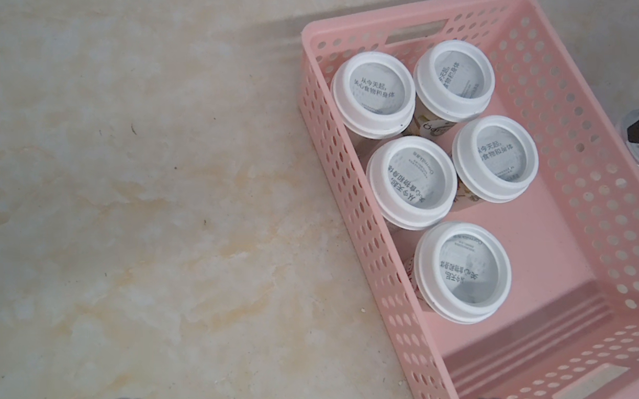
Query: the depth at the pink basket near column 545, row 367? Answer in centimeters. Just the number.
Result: 32.5
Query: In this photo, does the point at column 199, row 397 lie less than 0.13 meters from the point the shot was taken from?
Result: Nope
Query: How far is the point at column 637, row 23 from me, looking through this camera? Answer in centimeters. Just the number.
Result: 54.0
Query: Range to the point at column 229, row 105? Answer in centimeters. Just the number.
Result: 34.1
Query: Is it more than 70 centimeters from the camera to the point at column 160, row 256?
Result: Nope
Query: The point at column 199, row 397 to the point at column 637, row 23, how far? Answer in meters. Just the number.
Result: 0.717
